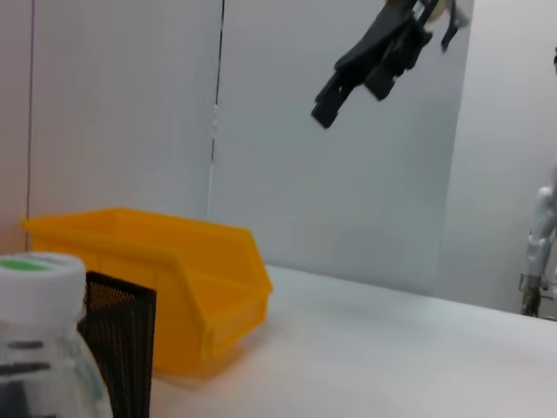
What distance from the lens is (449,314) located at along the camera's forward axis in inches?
29.05

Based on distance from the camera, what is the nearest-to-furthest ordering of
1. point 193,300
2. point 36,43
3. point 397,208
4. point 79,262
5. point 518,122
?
point 79,262, point 193,300, point 36,43, point 397,208, point 518,122

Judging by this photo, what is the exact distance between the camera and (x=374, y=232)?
853 millimetres

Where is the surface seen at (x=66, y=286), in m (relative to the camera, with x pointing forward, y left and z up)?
(0.179, 0.069, -0.025)

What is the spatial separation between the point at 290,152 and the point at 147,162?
9.61 inches

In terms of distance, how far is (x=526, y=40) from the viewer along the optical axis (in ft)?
6.926

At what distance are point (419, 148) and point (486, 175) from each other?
155.5 centimetres

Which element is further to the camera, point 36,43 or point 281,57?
point 281,57

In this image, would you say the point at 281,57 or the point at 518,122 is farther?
the point at 518,122

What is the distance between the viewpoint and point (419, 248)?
0.834 metres

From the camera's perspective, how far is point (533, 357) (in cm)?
61.3

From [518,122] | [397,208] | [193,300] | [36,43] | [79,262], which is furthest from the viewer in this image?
[518,122]

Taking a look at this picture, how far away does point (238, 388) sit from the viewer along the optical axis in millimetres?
475

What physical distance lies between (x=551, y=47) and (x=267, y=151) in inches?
67.36

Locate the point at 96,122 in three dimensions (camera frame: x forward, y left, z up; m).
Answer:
(0.645, 0.213, 0.107)

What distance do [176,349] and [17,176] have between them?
0.824 ft

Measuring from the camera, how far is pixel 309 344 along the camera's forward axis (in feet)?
1.932

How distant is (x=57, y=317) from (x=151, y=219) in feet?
1.435

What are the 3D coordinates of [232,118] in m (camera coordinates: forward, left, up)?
(0.903, 0.067, 0.157)

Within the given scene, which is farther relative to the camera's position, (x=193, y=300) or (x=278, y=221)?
(x=278, y=221)

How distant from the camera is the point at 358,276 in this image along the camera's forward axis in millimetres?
868

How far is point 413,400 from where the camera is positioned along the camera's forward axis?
1.589 ft

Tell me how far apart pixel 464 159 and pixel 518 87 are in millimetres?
345
